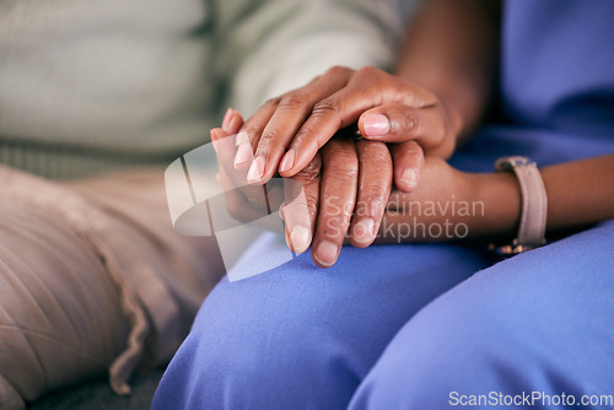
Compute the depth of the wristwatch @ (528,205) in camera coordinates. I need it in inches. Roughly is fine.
Approximately 17 in.

